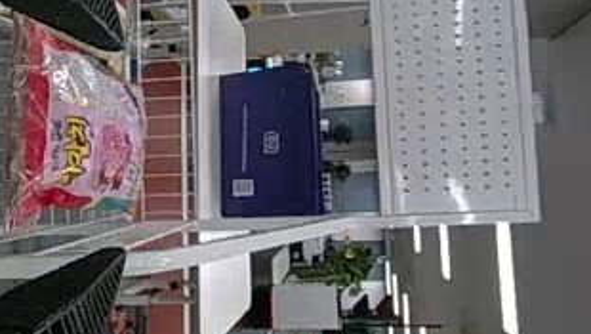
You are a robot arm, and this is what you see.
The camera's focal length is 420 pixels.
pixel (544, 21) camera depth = 2.54 metres
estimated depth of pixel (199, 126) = 1.26 metres
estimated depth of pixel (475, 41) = 0.52 metres
